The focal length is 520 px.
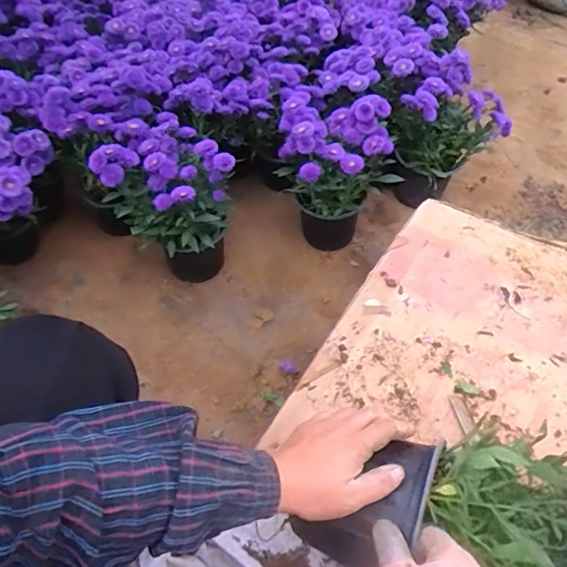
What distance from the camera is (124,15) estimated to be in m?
1.206

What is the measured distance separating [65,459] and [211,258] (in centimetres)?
78.3

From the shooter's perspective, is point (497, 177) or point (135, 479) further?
point (497, 177)

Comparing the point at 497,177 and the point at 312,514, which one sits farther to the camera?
the point at 497,177

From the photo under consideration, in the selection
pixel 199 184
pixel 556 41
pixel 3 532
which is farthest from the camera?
pixel 556 41

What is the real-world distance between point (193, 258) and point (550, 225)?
84.8cm

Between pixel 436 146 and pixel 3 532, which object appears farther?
pixel 436 146

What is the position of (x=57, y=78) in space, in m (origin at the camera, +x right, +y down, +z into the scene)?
(-0.501, -0.455, 1.144)

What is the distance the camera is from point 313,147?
985 mm

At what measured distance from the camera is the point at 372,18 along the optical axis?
1299mm

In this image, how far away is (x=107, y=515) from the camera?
14.93 inches

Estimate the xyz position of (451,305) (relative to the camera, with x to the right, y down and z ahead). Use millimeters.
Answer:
(257, 33, 788)

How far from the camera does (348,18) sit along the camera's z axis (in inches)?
51.55

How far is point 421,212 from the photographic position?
0.915m

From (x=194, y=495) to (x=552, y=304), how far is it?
634mm

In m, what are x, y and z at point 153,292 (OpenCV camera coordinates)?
(-0.282, 0.020, 1.117)

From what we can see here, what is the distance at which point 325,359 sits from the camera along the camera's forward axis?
0.737 m

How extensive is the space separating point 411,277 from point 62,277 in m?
0.752

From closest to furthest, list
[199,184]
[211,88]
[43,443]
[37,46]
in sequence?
[43,443]
[199,184]
[211,88]
[37,46]

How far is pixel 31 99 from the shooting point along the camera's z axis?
3.456 ft

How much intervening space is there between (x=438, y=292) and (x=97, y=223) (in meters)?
0.827

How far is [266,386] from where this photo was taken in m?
0.958

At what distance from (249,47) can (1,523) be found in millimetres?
1095
